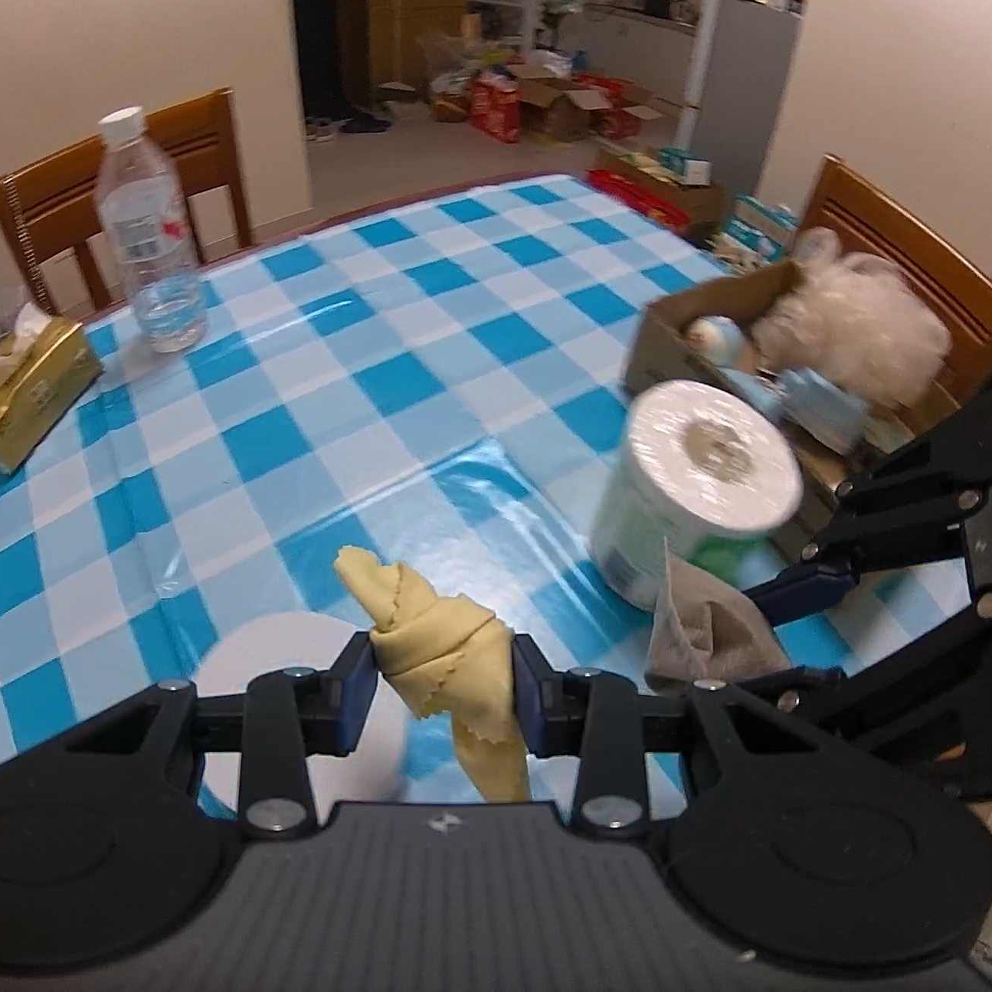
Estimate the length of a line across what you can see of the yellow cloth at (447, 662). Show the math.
True size ≈ 3.2 cm
Endpoints: (403, 700), (499, 620)
Size in the image = √((499 - 403)² + (700 - 620)²) = 125 px
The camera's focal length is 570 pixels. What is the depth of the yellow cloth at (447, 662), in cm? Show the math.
Depth = focal length · true size / size in the image = 570 · 3.2 / 125 = 14.6 cm
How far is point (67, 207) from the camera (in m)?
0.592
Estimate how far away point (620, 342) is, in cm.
46.5
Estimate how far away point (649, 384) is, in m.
0.396
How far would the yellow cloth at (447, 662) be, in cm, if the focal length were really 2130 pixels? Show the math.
Depth = focal length · true size / size in the image = 2130 · 3.2 / 125 = 54.5 cm
